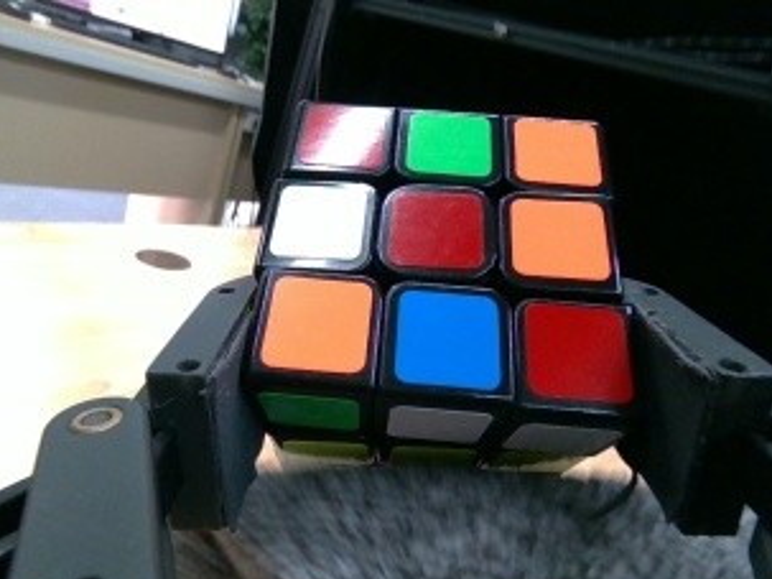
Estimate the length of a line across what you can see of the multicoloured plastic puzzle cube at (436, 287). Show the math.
Real size ≈ 6.1 cm
Opposite edges: (259, 276), (620, 299)
Apparent size = √((620 - 259)² + (299 - 276)²) = 362 px
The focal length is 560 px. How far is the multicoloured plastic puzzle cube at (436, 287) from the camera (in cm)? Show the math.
Depth = focal length × real size / apparent size = 560 × 6.1 / 362 = 9.4 cm
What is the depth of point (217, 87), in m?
1.761
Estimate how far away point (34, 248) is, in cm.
43.2
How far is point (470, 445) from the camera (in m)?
0.098
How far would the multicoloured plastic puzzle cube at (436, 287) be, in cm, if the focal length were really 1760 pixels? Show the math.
Depth = focal length × real size / apparent size = 1760 × 6.1 / 362 = 29.7 cm
